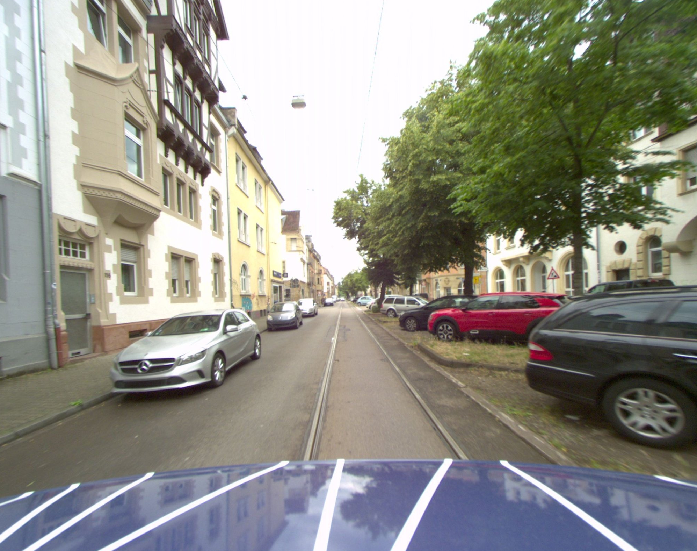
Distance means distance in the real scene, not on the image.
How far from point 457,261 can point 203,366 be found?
10.6 metres

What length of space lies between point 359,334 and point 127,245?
357 inches

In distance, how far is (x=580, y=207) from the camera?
564cm

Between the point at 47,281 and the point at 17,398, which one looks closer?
the point at 17,398

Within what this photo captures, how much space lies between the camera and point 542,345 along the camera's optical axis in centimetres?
358

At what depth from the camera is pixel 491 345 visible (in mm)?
9423

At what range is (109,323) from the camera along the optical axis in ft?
29.2

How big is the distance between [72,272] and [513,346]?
11870 mm

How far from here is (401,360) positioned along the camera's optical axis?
8.00 meters

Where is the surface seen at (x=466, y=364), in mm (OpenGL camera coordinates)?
(2436, -1859, -6559)

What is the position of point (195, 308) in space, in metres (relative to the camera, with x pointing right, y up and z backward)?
(-6.96, -1.53, -14.12)

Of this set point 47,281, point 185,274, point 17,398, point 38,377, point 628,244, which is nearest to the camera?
point 17,398

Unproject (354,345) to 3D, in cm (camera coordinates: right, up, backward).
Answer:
(19, -242, -1074)

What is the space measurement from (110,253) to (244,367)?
17.6 feet

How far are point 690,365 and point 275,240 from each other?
99.8 ft

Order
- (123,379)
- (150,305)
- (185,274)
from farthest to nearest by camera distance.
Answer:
(185,274), (150,305), (123,379)

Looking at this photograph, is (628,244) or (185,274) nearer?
(185,274)

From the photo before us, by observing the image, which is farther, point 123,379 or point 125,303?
point 125,303

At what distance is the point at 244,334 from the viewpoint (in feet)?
25.1

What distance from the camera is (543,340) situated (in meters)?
3.68

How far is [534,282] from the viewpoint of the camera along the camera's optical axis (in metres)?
26.2

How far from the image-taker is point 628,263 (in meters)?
17.5

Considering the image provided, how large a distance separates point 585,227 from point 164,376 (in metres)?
7.31
